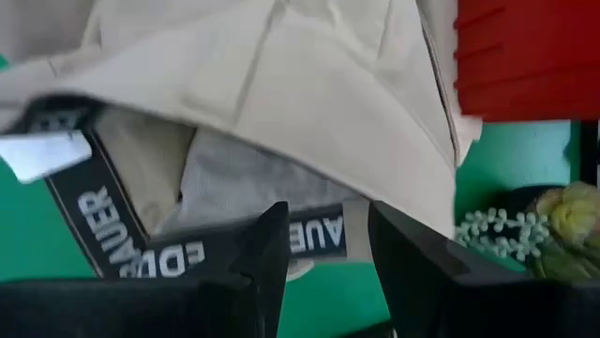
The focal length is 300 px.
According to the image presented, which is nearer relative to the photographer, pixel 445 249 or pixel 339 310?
pixel 445 249

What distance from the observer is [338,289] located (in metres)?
0.318

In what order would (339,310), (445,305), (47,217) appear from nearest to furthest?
(445,305), (47,217), (339,310)

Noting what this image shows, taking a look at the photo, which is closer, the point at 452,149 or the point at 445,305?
the point at 445,305

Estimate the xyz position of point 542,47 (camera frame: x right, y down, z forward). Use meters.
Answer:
(0.194, -0.098, 0.242)

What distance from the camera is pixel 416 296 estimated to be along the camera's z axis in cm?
7.3

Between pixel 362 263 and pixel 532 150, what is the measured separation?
0.265 meters

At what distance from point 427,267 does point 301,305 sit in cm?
26.8

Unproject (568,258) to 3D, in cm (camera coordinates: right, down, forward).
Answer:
(25.8, 8.5, 29.0)

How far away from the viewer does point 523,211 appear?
1.044ft

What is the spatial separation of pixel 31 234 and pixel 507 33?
17.03 inches

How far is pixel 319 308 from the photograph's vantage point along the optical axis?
313 mm

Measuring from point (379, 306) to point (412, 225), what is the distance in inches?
11.42

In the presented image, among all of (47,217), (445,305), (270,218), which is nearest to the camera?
(445,305)

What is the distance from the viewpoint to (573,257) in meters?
0.291

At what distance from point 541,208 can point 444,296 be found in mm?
338

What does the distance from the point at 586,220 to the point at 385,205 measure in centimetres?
34.2

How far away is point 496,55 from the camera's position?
11.11 inches

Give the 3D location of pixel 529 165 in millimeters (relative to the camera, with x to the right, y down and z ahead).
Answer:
(289, -5, 381)

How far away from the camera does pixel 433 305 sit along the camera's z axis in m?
0.066

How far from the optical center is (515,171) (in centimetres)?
37.5

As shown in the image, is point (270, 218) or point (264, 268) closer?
point (264, 268)

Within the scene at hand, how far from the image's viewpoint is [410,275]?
0.076 m
